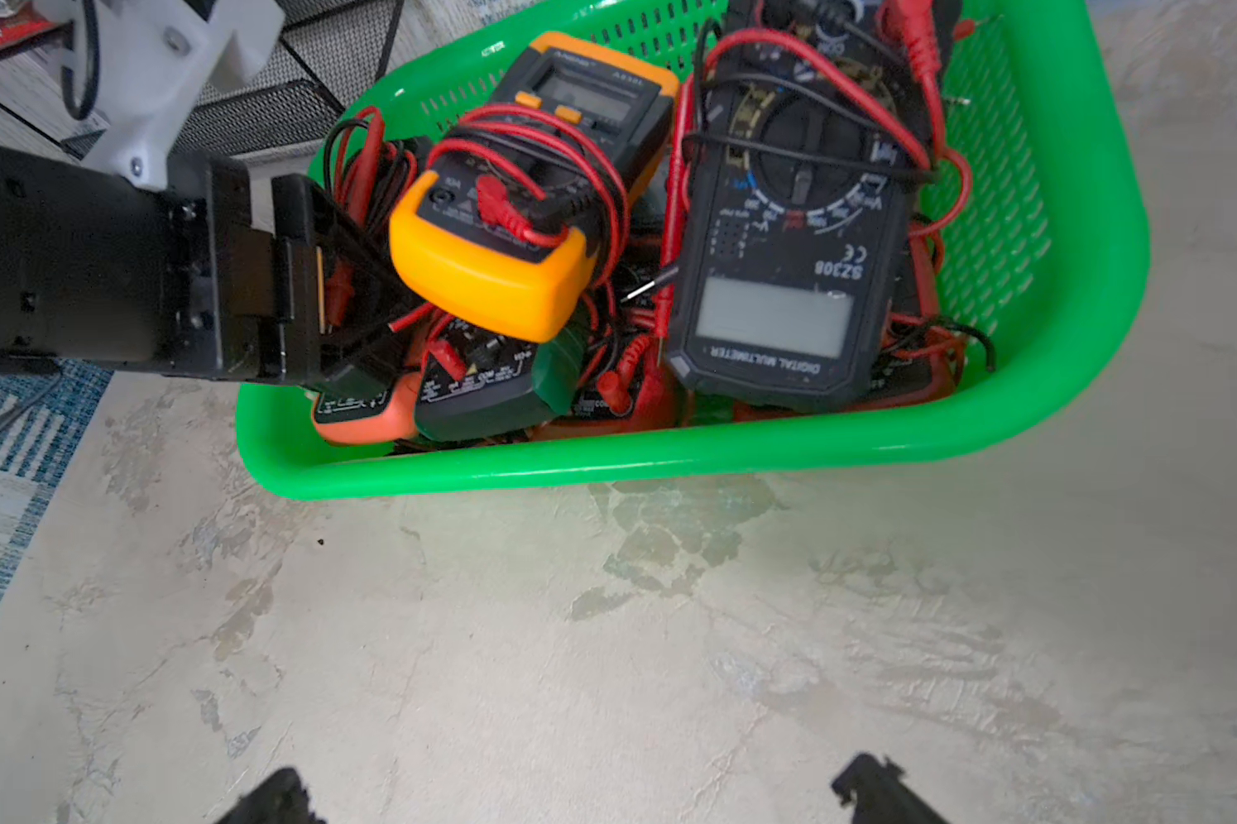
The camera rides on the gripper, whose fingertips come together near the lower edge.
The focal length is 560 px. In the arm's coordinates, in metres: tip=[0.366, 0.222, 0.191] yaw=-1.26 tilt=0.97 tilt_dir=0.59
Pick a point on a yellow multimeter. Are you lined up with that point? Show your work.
Yellow multimeter: pixel (490, 262)
Going straight down, the gripper lands at: (728, 790)
Gap right in the picture ≈ -0.038 m
Gap up in the picture ≈ 0.144 m
Picture right, in the arm's axes = (cos(yaw), sin(yaw)) = (cos(-1.26), sin(-1.26)) = (0.306, -0.952)
Picture up, in the arm's axes = (-sin(yaw), cos(yaw)) = (0.952, 0.306)
Move = gap right · picture right + gap up · picture up = -0.038 · (0.306, -0.952) + 0.144 · (0.952, 0.306) = (0.125, 0.080) m
New position = tip + move = (0.366, 0.222) + (0.125, 0.080) = (0.491, 0.302) m
Distance to move = √(0.125² + 0.080²) = 0.148 m
Lined up (within 0.02 m)? 0.148 ≥ 0.02, so no
